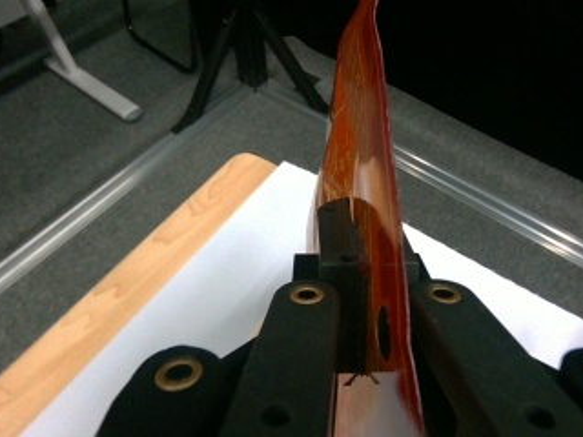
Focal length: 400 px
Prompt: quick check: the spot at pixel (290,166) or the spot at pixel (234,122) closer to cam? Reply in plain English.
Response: That would be the spot at pixel (290,166).

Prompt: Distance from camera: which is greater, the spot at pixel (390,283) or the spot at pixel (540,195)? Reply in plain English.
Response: That's the spot at pixel (540,195).

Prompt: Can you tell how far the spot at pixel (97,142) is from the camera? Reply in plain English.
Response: Estimated at 1360mm.

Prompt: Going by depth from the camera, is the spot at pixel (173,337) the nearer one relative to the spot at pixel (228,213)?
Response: Yes.

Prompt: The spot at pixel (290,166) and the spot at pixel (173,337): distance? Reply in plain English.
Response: ~231mm

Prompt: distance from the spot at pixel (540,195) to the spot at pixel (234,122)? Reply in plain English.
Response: roughly 1050mm

